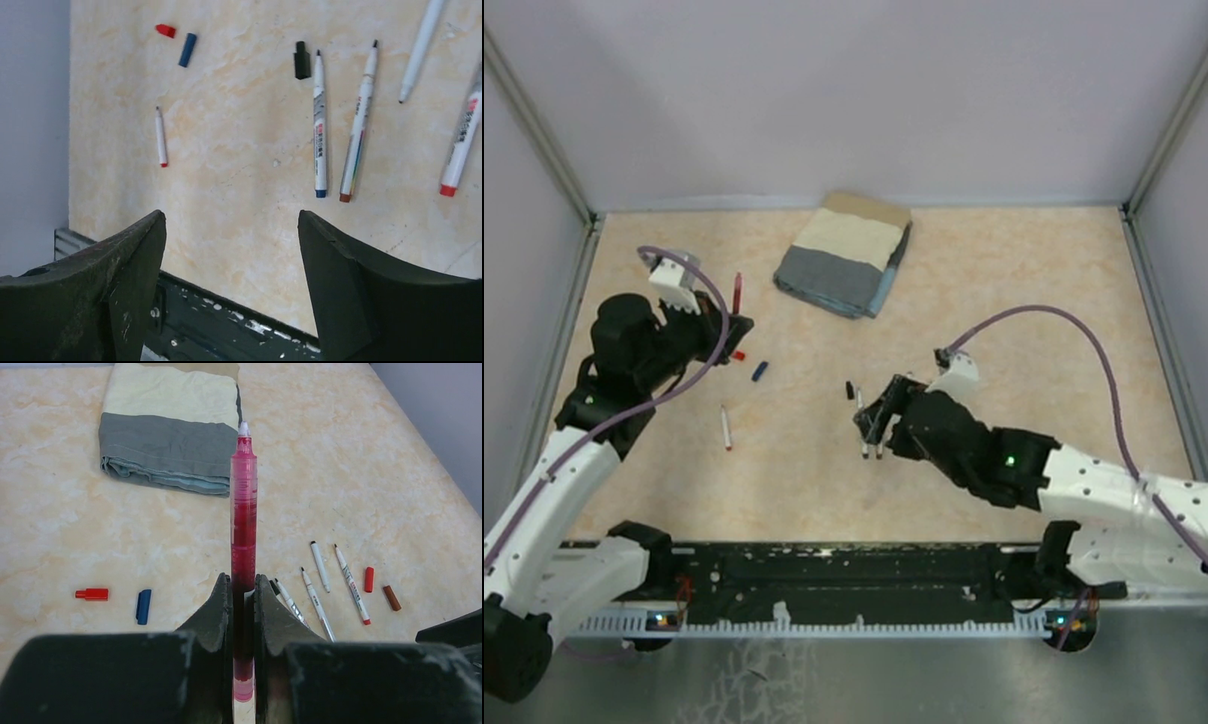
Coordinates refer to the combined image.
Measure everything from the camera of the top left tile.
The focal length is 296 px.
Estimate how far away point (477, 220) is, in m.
0.203
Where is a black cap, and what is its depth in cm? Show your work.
Pixel: (302, 60)
Edges: (301, 41), (303, 78)
Span in the image = √((303 − 301)² + (78 − 41)²) = 37 px
Real span ≈ 3.6 cm
Depth = focal length × real span / span in the image = 296 × 3.6 / 37 = 28.8 cm
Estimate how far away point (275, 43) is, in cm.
30.2
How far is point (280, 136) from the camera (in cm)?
30.0
